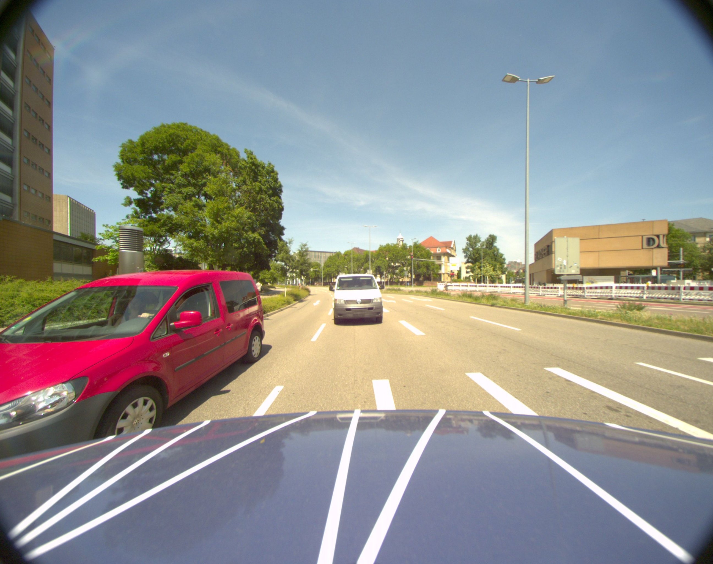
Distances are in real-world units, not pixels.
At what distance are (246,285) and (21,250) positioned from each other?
797 inches

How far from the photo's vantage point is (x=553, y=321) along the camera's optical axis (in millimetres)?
9432

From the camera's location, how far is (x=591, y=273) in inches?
1202

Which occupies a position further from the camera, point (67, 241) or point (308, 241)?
point (308, 241)

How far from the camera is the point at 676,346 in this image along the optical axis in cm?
583

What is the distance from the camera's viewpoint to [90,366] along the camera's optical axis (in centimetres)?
217

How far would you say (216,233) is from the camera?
339 inches

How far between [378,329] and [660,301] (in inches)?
849

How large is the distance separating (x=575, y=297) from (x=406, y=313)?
2066 centimetres

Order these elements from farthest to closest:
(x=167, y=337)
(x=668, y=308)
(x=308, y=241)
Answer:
(x=308, y=241) > (x=668, y=308) > (x=167, y=337)

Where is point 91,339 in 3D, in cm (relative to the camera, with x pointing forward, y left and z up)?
(339, 361, -74)

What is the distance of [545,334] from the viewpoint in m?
7.43

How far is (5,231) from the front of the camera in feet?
45.3

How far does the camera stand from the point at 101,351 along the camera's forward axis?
2.47 m

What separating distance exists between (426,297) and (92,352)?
24007 millimetres

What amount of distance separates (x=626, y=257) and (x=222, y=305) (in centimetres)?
3808

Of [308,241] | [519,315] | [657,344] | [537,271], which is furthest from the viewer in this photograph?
[537,271]

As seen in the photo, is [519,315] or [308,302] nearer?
[519,315]

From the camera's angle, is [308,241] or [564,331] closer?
[564,331]

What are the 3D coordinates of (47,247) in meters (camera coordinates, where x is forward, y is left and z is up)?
(16.85, 20.91, 2.46)

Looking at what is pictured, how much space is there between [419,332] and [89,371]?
7.47 meters

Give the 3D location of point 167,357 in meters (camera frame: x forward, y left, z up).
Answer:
(2.76, 2.10, -0.80)

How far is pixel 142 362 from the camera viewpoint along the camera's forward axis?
2.45 m
